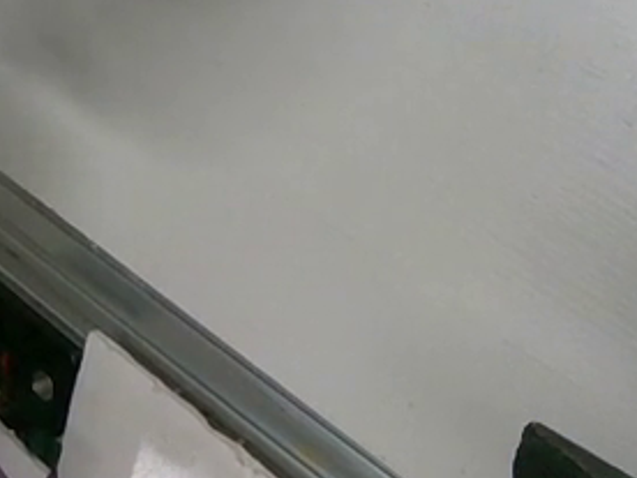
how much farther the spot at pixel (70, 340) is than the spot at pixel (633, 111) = 0.21 metres
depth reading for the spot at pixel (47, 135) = 0.55 metres
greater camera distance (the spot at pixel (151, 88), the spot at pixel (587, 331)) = the spot at pixel (151, 88)
